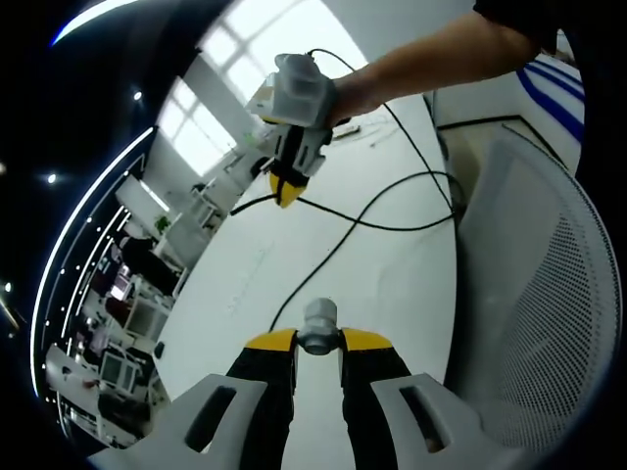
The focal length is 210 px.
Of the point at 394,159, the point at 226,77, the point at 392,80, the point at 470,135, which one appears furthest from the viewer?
the point at 226,77

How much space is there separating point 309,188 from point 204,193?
8.988ft

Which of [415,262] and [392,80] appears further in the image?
[415,262]

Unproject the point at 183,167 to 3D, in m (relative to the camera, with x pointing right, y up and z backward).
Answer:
(-2.713, 1.389, -3.424)

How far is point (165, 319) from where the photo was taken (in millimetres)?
1626

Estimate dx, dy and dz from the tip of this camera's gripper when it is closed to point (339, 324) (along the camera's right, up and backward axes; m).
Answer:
(0.039, -0.109, -0.251)

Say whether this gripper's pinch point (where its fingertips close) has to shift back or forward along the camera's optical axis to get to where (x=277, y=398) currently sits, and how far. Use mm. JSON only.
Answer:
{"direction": "back", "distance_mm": 65}

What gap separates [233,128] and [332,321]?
3.19 meters

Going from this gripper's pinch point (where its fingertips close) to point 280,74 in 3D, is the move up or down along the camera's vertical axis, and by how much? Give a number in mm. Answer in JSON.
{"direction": "up", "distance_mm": 193}

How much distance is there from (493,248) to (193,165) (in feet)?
14.18

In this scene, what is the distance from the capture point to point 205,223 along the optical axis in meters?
2.83

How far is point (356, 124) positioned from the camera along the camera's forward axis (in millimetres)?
964

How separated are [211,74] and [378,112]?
8.393ft

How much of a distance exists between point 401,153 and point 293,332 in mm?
672

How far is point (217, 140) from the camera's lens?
9.222ft

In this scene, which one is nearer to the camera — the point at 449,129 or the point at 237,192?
the point at 449,129

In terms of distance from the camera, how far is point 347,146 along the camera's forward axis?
86.9 cm

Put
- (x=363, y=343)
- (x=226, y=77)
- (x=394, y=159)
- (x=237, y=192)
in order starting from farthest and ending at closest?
(x=237, y=192) > (x=226, y=77) > (x=394, y=159) > (x=363, y=343)

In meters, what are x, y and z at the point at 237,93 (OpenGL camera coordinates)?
(-1.062, 1.909, -2.144)

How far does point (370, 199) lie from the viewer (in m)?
0.55

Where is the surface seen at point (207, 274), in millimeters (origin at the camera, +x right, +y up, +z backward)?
(-497, -175, -835)

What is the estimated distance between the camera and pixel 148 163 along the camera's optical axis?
3.56 meters

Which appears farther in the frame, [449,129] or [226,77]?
[226,77]

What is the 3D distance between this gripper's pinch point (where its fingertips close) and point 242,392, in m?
0.07

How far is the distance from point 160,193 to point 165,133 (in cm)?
202.5

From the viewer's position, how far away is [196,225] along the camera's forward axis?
1340mm

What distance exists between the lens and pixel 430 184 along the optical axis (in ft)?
1.49
